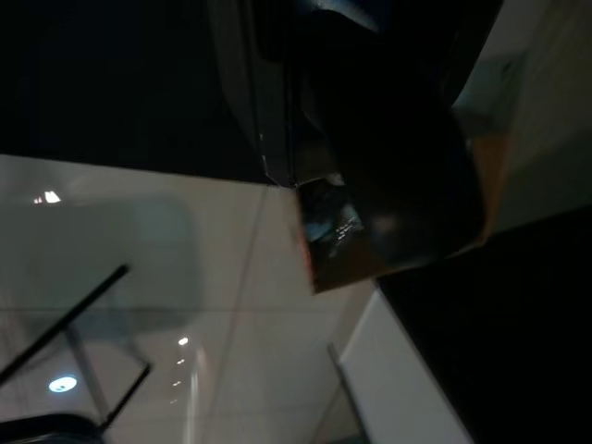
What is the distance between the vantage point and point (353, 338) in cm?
107.4

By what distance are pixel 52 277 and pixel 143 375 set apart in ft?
1.255

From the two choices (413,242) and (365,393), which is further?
(365,393)

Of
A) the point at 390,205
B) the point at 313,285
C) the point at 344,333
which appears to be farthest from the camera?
the point at 344,333

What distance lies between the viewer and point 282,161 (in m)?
0.089

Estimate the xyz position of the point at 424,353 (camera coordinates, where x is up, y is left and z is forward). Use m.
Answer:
(-0.285, -0.288, 0.830)

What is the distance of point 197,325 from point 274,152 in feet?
3.336

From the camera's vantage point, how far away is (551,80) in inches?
35.16

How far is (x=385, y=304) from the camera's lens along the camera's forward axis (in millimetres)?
954

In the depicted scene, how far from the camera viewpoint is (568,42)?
33.49 inches

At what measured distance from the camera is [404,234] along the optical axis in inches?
2.87

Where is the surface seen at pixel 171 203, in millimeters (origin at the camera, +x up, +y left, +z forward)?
(57, 277, 799)

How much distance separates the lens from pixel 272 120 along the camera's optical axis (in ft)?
0.257

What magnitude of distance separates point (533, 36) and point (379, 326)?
777mm

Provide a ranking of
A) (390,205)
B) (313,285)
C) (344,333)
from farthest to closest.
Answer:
(344,333) → (313,285) → (390,205)

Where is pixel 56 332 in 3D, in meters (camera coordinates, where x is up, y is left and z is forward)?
(-0.204, 0.476, 0.713)

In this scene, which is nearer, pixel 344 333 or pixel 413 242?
pixel 413 242

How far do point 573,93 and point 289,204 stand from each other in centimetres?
79.0

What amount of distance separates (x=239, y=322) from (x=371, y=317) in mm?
380

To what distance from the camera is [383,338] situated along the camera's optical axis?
95.5 cm

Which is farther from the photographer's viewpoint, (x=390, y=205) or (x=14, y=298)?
(x=14, y=298)

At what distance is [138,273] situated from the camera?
87.1 cm

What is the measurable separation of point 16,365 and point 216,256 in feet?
1.434
